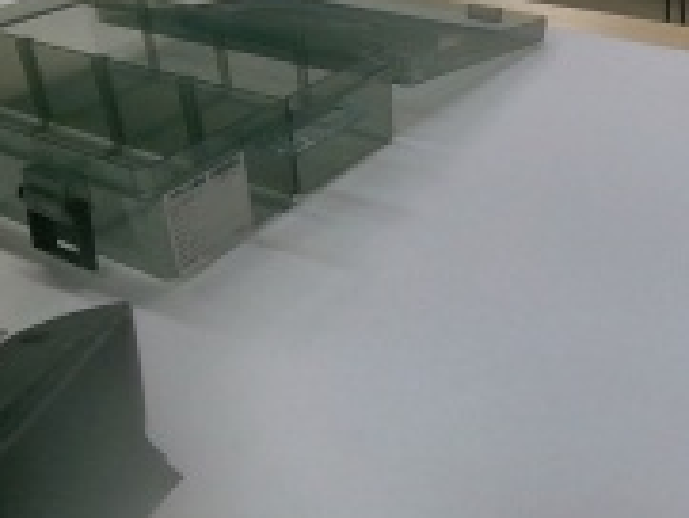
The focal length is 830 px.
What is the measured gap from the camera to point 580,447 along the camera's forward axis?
0.196m

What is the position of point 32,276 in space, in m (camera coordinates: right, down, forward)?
(-0.100, 0.006, 0.288)

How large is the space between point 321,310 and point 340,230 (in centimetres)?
4.6

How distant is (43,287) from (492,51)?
9.81 inches

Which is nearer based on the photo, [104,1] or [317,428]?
[317,428]

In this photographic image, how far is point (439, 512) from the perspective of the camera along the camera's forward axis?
185mm

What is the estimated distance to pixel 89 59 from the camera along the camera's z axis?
349 mm

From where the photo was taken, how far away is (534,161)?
323 mm

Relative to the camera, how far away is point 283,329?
9.80 inches

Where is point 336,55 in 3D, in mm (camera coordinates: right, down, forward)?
(-2, -85, 350)

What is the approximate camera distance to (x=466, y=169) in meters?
0.322

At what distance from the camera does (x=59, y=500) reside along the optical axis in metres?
0.076

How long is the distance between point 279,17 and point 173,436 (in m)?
0.208

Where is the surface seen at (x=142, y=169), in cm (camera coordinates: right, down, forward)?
(-5.8, -2.6, 25.5)

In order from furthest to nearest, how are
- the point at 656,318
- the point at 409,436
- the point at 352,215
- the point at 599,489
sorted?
the point at 352,215 > the point at 656,318 > the point at 409,436 > the point at 599,489

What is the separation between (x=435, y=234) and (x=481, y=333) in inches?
2.25

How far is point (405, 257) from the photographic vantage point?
27.5 cm

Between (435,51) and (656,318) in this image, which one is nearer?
(656,318)

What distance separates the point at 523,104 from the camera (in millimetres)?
371

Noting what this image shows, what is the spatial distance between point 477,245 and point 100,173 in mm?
120

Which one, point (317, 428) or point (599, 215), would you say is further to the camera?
point (599, 215)

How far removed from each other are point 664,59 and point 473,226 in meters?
0.189

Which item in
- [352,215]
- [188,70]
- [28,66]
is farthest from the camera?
[188,70]
